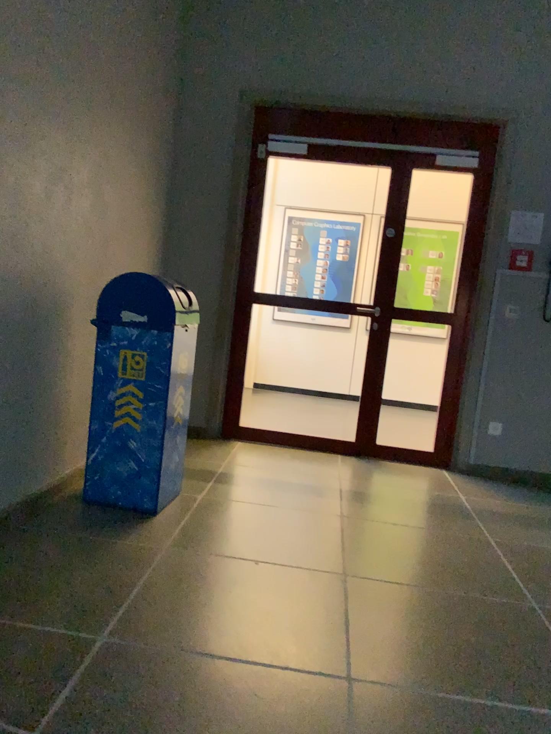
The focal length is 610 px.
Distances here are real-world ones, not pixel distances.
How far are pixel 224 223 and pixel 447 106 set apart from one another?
5.65 ft

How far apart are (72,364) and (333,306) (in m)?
2.03

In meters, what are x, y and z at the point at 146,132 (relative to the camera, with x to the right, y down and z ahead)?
(-0.77, -1.37, 3.67)

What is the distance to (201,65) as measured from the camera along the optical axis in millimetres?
4242

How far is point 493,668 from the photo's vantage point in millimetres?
1856

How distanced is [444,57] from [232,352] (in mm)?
2466

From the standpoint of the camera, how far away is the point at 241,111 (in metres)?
4.30

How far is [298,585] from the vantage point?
2.24m

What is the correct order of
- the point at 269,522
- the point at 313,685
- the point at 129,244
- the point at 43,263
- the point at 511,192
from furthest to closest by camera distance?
the point at 511,192
the point at 129,244
the point at 269,522
the point at 43,263
the point at 313,685

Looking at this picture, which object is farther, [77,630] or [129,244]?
[129,244]

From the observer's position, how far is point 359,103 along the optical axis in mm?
4188

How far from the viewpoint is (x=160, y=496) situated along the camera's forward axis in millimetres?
2830

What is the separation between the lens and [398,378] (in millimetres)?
4391

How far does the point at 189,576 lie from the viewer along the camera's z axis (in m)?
2.22

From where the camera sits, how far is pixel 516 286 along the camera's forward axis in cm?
415

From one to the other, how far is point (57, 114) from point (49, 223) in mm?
443

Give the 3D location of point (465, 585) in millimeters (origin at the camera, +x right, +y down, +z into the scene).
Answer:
(758, 901, 2428)

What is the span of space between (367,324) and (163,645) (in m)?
2.96

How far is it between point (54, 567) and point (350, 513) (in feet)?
4.89

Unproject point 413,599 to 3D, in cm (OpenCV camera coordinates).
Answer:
(51, 89, 225)

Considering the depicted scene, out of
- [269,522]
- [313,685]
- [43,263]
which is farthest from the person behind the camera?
[269,522]

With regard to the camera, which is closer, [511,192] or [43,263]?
[43,263]

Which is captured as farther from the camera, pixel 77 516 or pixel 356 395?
pixel 356 395
